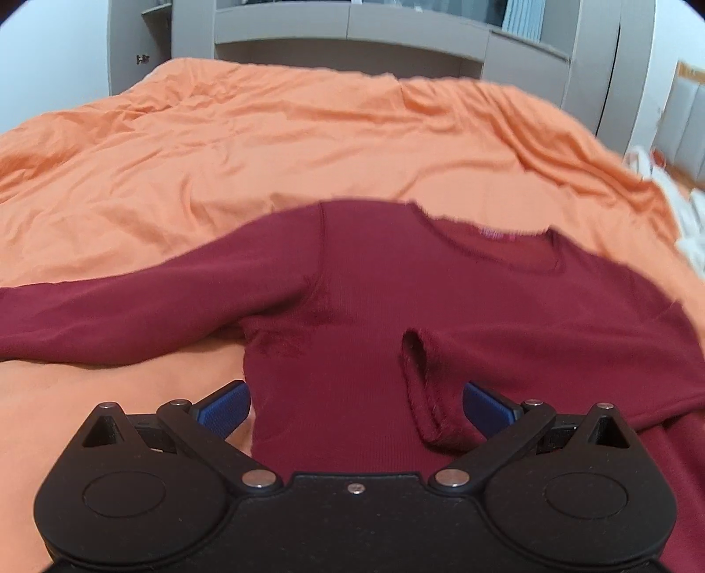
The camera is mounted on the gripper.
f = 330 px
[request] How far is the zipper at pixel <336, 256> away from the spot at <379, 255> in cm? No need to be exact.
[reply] I can't find the zipper in this picture.
